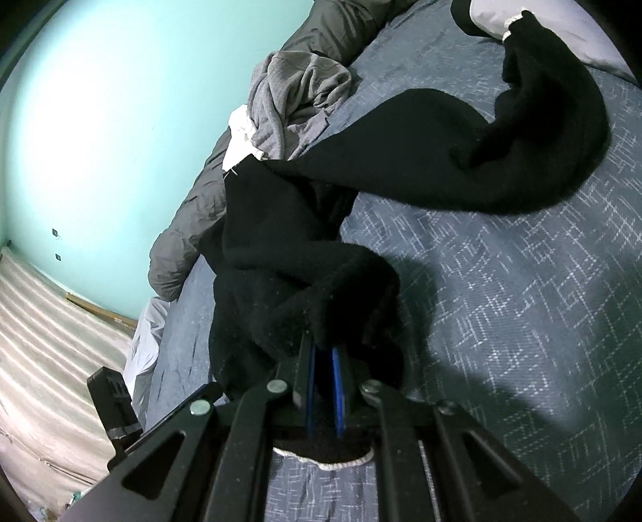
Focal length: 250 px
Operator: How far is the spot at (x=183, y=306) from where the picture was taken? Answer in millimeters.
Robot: It's about 909 millimeters away.
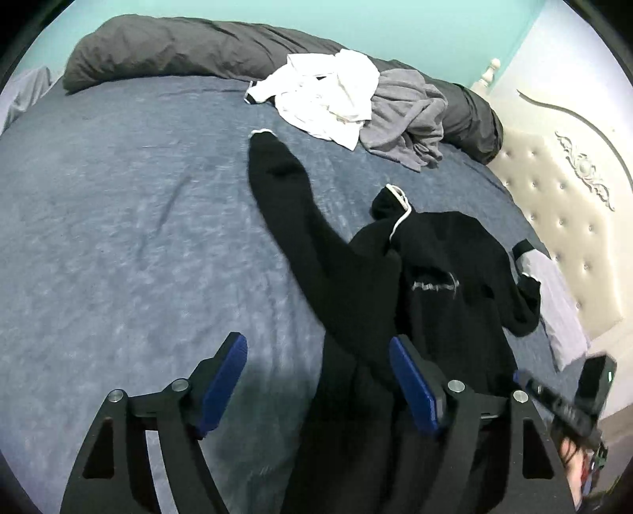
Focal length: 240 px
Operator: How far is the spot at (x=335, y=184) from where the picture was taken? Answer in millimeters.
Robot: It's about 393 millimeters away.
